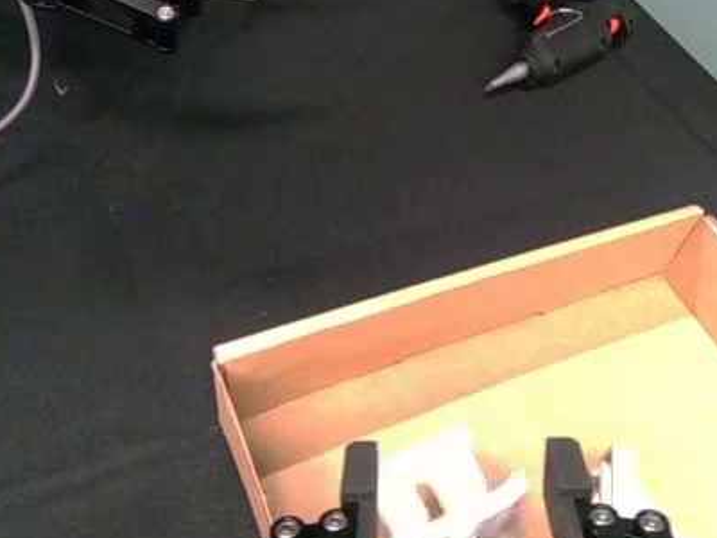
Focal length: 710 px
(1) Estimate depth: the silvery angle iron at <449, 519>.
Solution: Roughly 21.3 cm.
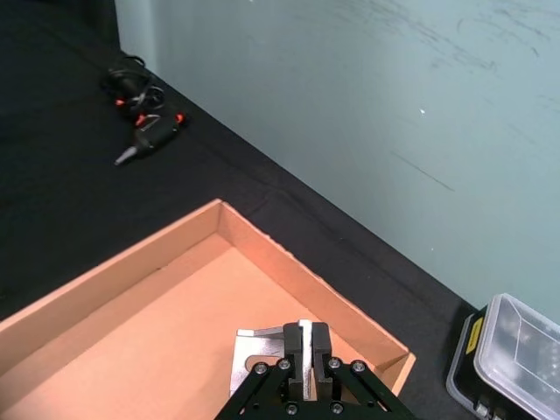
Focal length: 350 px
(2) Estimate depth: the box floor at <148, 341>.
Solution: Roughly 24.3 cm.
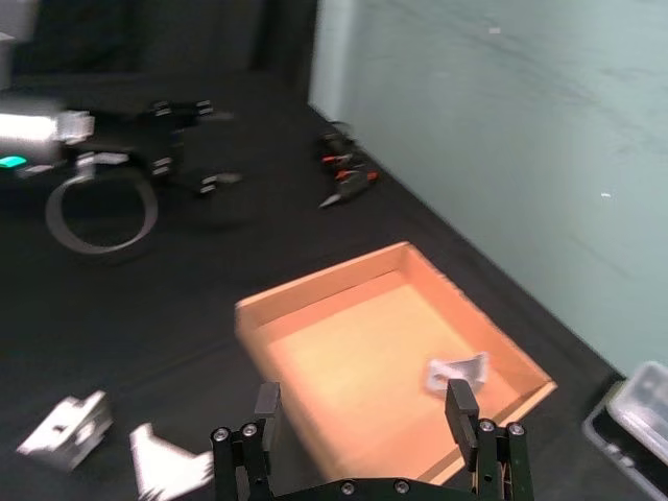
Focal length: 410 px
(3) Estimate depth: the angle iron at <456, 370>.
Solution: Roughly 37.5 cm.
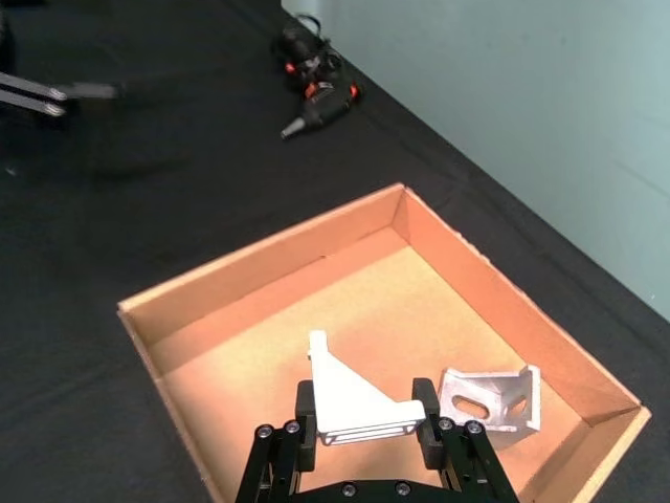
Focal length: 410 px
(4) Estimate depth: the box floor at <274, 362>.
Solution: Roughly 23.9 cm.
